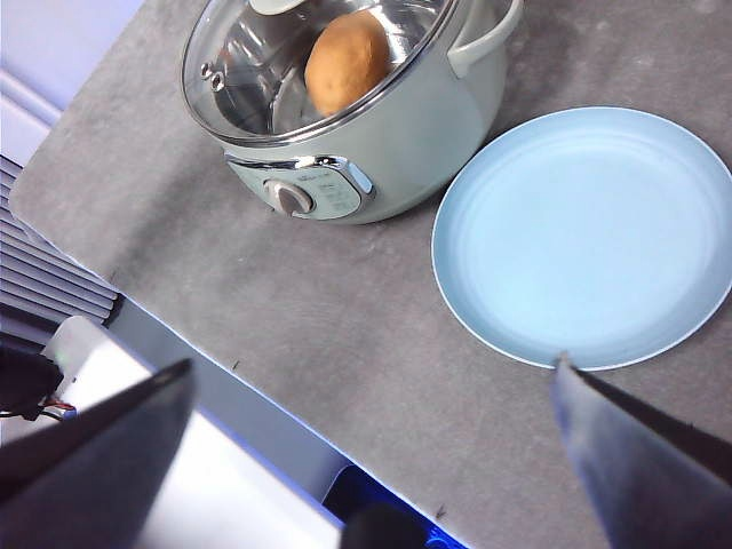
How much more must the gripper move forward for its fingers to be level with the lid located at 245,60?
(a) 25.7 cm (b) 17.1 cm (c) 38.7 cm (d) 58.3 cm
c
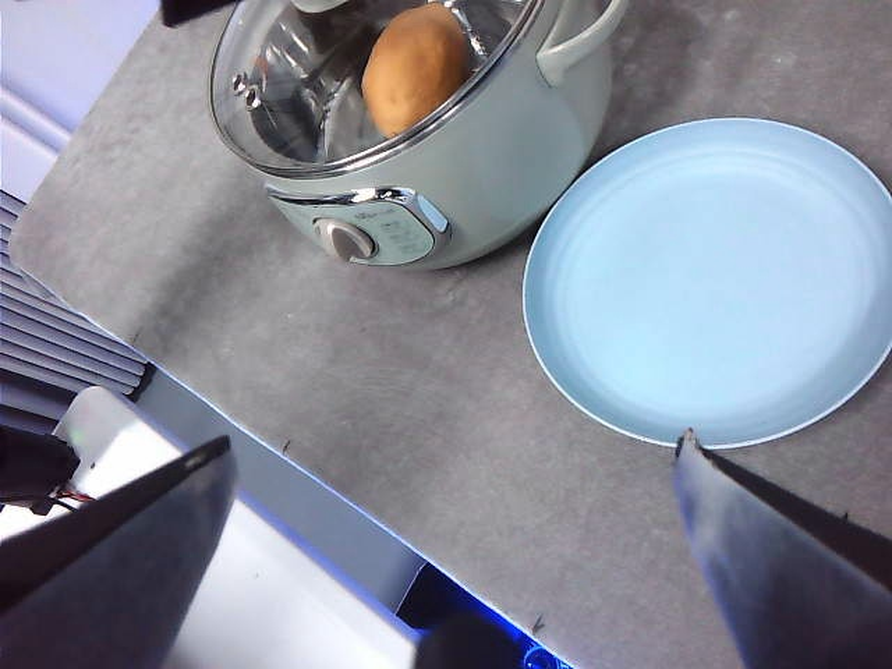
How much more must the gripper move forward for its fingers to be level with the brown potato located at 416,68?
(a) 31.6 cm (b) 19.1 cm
a
